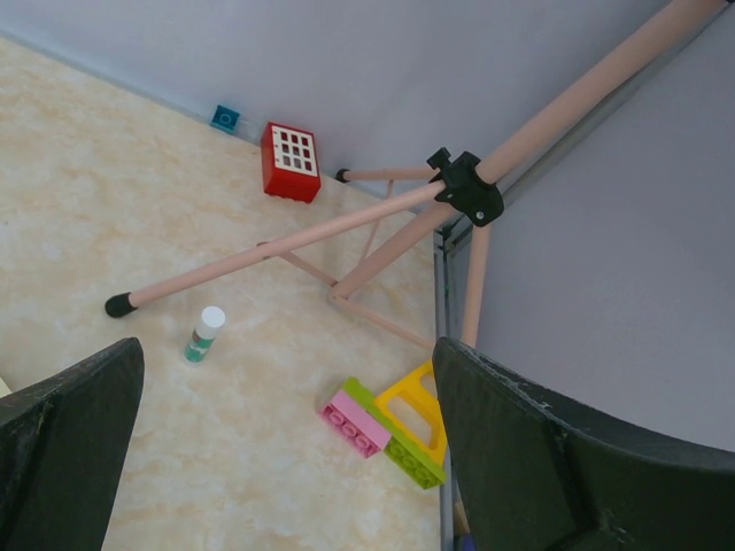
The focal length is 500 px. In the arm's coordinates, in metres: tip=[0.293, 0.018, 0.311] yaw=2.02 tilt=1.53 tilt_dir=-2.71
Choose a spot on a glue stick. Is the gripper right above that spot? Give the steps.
Glue stick: at (210, 318)
Going straight down, the gripper lands at: (139, 532)
Gap right in the picture ≈ 0.016 m
Gap up in the picture ≈ 0.142 m
Picture right, in the arm's axes = (cos(yaw), sin(yaw)) = (cos(2.02), sin(2.02)) = (-0.434, 0.901)
Picture up, in the arm's axes = (-sin(yaw), cos(yaw)) = (-0.901, -0.434)
Move = gap right * picture right + gap up * picture up = 0.016 * (-0.434, 0.901) + 0.142 * (-0.901, -0.434) = (-0.135, -0.047) m
Target = tip + move = (0.293, 0.018) + (-0.135, -0.047) = (0.158, -0.029) m
Distance to move = sqrt((-0.135)^2 + (-0.047)^2) = 0.143 m
Lined up (within 0.02 m)? 0.143 >= 0.02, so no
